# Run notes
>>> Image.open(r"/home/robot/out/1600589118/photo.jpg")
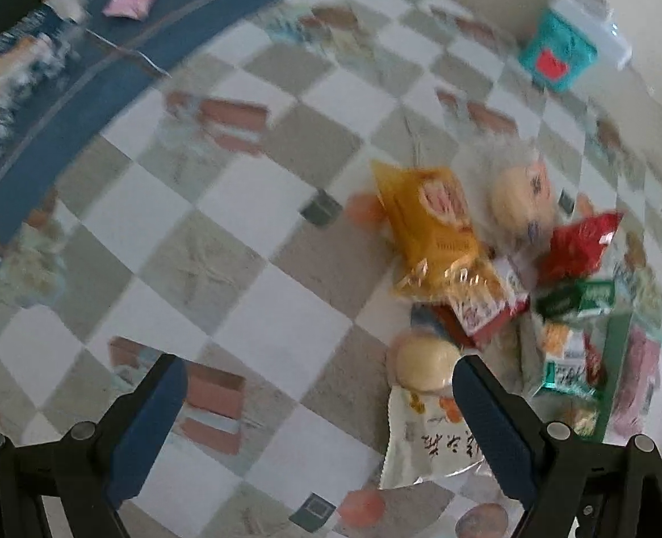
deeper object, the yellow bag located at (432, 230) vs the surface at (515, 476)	the yellow bag located at (432, 230)
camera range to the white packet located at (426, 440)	0.191 m
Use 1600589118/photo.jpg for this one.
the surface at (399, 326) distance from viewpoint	0.225 m
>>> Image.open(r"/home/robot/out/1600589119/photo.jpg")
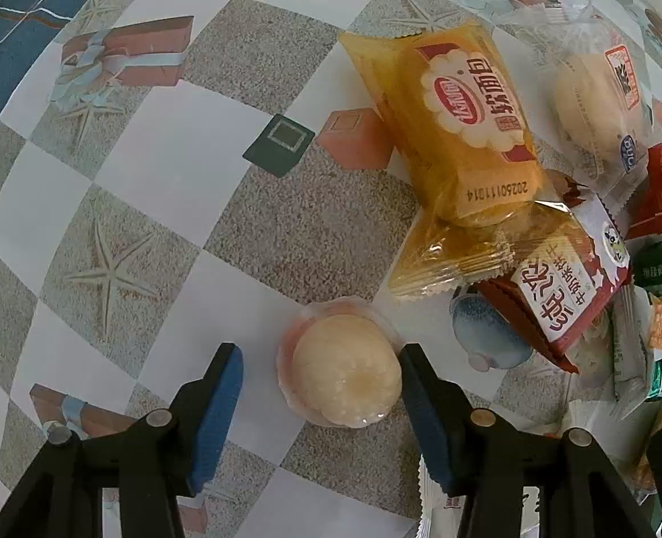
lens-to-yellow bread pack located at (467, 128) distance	0.096 m
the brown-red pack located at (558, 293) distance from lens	0.108 m
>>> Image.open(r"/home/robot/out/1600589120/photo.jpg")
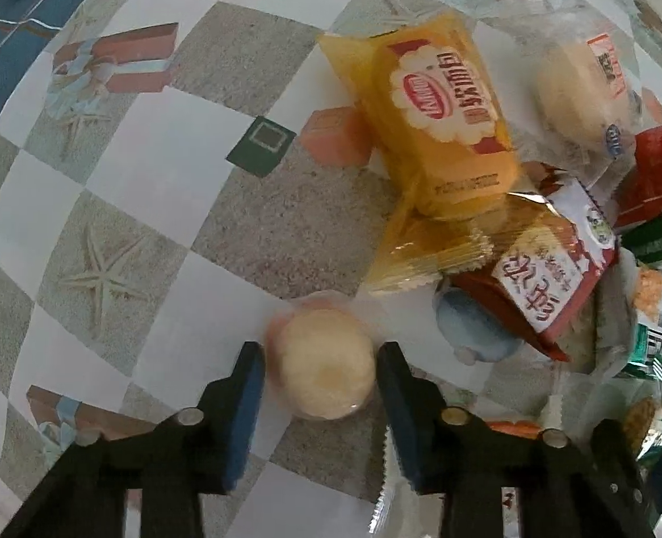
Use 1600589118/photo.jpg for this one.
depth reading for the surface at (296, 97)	0.263 m
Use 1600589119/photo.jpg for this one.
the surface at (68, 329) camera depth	0.121 m
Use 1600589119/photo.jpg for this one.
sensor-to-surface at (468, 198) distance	0.100 m
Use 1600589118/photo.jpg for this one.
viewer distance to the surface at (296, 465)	0.189 m
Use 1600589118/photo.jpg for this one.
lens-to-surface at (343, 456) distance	0.196 m
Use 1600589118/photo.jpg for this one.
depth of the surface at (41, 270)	0.190 m
